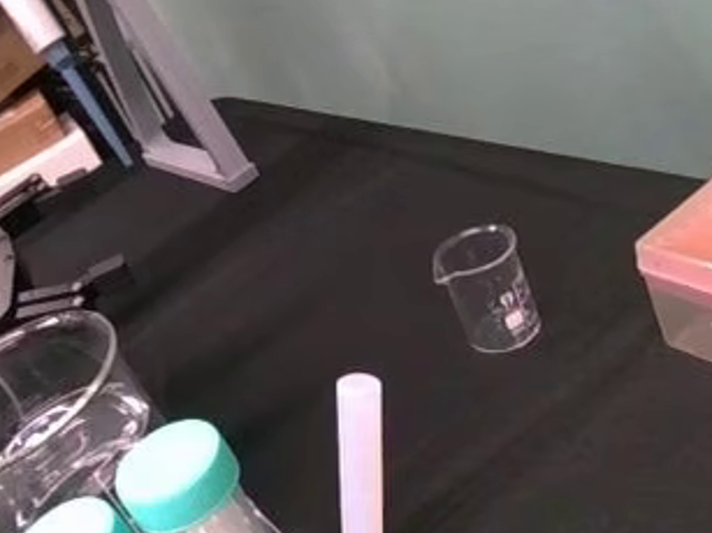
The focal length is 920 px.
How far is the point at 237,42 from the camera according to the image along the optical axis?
147.2 centimetres

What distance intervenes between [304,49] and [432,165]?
755 mm

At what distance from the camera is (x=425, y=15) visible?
105.8cm

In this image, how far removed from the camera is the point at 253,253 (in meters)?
0.617

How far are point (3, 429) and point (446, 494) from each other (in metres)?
0.189

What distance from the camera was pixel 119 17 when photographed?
0.679 metres

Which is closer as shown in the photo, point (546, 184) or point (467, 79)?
point (546, 184)

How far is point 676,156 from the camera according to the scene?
2.986 ft

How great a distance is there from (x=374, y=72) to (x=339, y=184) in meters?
0.603

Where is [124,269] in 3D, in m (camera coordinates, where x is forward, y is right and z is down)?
(0.444, -0.115, 0.002)

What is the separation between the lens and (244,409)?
479mm

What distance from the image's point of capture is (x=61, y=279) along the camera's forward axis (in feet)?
2.302

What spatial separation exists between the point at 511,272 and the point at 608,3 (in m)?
0.516

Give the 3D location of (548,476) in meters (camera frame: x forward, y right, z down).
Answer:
(0.370, 0.075, 0.083)

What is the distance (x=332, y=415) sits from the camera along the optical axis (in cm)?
45.0

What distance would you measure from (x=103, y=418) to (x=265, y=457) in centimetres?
13.3

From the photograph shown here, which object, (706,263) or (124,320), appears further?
(124,320)

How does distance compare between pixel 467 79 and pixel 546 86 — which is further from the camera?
pixel 467 79

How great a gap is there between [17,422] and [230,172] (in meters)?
0.355

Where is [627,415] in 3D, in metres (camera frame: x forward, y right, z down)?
(0.381, 0.109, 0.061)

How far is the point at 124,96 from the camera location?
30.55 inches

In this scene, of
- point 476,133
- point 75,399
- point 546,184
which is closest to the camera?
point 75,399

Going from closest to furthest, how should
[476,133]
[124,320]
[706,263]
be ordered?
[706,263] < [124,320] < [476,133]
